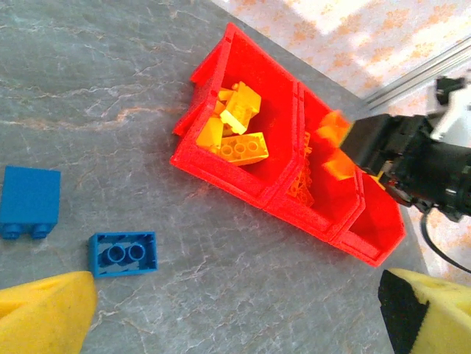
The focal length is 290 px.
**Question:** Is the closest approach of the TCP's axis to the blue block @ (x=116, y=254) within 2 inches? Yes or no?
**Answer:** no

**Question:** Along the gripper's forward direction, how far do the fingertips have left to the blue block @ (x=116, y=254)? Measure in inches. Leave out the unit.
**Answer:** 4.2

